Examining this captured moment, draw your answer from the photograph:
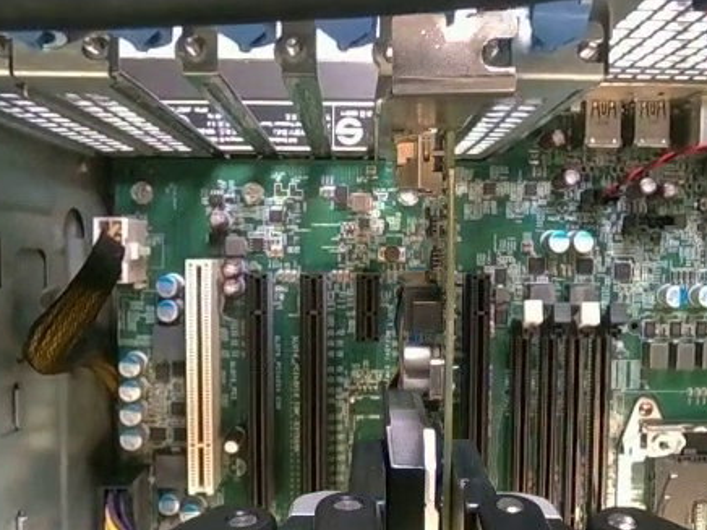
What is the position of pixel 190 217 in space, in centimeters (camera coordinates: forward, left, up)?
(24.3, 6.2, 1.8)

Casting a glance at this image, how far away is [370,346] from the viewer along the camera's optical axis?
243 mm

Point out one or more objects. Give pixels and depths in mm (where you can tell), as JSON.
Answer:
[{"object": "gpu", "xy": [420, 375]}, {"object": "green motherboard", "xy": [336, 219], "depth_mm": 244}]

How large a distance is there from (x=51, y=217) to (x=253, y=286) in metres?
0.071

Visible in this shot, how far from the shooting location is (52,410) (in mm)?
209

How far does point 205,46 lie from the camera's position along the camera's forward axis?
0.434 feet

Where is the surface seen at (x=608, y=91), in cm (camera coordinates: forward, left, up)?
(21.6, -8.6, 5.9)

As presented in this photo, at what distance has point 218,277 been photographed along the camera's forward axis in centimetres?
23.7

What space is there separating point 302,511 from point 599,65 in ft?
0.350

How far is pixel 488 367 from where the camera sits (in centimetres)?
23.5

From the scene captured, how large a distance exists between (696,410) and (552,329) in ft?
0.233

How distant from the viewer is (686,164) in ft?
0.793

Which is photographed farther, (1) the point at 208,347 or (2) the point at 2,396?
(1) the point at 208,347

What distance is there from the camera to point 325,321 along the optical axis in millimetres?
238

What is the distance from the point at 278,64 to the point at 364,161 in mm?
111

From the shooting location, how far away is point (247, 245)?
243mm

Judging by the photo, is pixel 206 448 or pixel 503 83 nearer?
pixel 503 83

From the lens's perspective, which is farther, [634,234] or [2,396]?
[634,234]
